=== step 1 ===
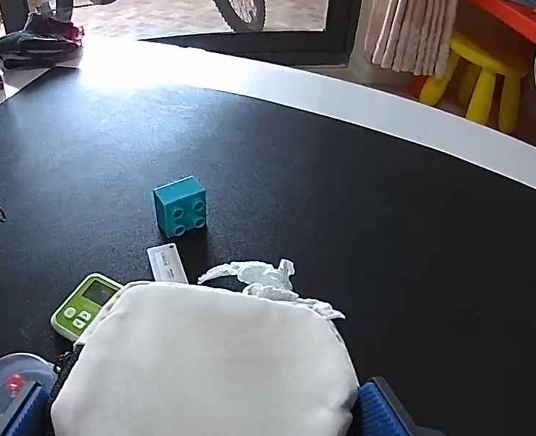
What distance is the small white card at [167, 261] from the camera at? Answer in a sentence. The camera is 279 mm from the small white card at [167, 261].
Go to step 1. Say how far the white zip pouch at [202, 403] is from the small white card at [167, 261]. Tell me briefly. Approximately 180 mm.
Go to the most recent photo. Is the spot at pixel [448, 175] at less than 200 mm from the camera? nope
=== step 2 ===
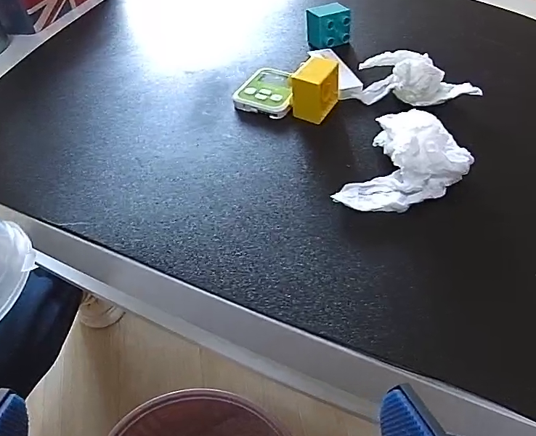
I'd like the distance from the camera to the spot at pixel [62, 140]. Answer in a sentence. The spot at pixel [62, 140] sits about 294 mm away.
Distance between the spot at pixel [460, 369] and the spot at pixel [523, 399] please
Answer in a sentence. They're about 35 mm apart.
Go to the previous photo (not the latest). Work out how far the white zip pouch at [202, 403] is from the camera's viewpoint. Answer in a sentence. It's roughly 106 mm from the lens.
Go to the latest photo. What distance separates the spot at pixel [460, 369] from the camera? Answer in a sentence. It's 176 mm away.
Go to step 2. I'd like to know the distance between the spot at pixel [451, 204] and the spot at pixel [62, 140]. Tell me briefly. About 259 mm, straight-line.
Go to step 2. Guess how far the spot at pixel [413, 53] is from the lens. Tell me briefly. Maybe 294 mm.
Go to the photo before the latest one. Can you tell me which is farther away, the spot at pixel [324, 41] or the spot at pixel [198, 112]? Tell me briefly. the spot at pixel [324, 41]
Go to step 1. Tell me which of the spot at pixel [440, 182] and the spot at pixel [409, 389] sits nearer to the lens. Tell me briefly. Should be the spot at pixel [409, 389].
